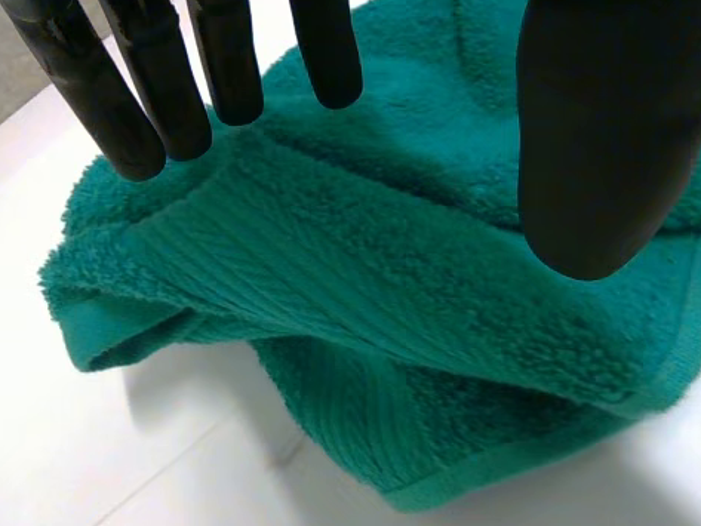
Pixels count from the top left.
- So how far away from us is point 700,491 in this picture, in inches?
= 6
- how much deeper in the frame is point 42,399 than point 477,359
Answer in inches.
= 5
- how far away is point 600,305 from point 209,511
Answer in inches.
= 6
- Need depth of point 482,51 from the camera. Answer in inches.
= 9
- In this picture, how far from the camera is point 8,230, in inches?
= 16
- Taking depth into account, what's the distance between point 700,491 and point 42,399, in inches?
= 10
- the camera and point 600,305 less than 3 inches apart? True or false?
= False.
